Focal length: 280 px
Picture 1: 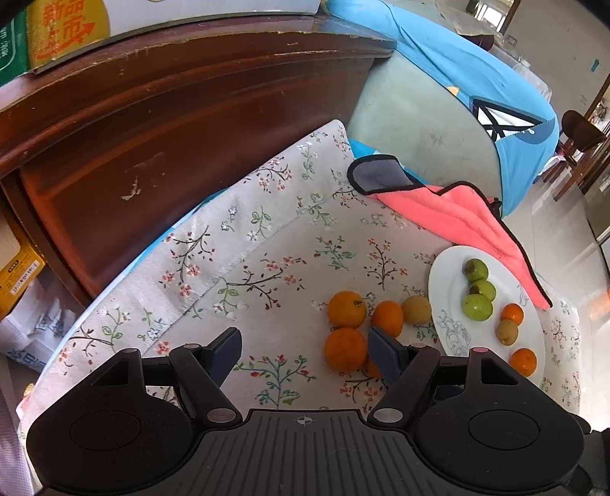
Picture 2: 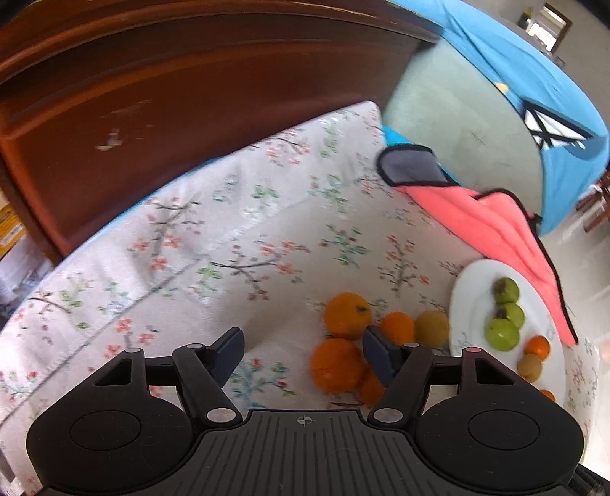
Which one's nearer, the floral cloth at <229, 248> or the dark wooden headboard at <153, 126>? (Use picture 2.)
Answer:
dark wooden headboard
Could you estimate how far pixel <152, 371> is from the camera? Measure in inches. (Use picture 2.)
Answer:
3.2
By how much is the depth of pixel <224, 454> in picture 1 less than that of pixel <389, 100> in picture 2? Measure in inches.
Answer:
12.4
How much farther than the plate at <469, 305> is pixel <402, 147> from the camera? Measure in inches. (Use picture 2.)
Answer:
2.9
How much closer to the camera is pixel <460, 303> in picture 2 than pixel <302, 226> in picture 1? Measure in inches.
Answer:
2.7
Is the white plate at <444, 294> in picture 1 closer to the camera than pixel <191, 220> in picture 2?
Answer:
No.
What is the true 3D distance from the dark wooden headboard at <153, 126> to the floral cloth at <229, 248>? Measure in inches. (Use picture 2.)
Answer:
4.0
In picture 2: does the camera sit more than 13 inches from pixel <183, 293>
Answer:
No.
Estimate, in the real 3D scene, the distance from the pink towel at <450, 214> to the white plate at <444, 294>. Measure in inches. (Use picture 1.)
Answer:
4.7
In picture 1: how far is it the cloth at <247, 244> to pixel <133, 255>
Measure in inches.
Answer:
4.0
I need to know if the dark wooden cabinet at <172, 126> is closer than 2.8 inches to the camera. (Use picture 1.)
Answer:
No.
